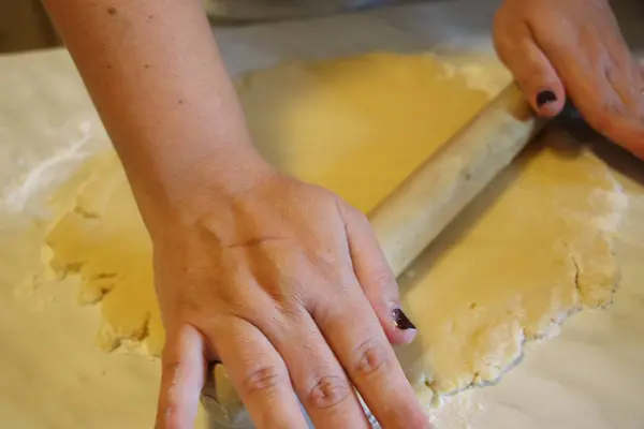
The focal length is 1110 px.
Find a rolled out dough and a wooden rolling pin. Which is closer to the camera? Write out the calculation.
Rolled out dough: at (365, 165), depth ~ 73.0 cm
Wooden rolling pin: at (453, 177), depth ~ 66.2 cm
Comparison: 66.2 < 73.0
Closer to the camera: wooden rolling pin
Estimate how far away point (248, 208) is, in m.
0.573
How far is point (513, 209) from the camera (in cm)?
70.1
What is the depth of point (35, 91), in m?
0.833
